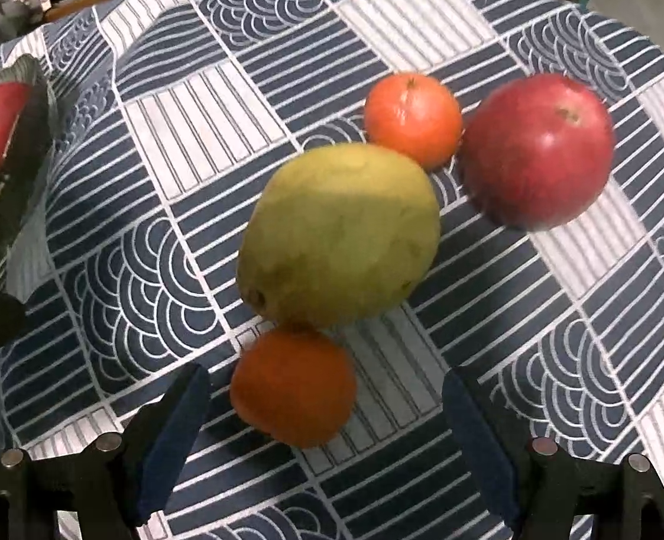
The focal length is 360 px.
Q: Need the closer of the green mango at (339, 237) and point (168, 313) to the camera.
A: green mango at (339, 237)
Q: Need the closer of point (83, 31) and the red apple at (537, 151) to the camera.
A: red apple at (537, 151)
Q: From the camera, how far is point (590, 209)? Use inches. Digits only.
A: 6.2
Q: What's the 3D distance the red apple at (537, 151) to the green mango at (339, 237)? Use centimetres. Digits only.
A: 8.5
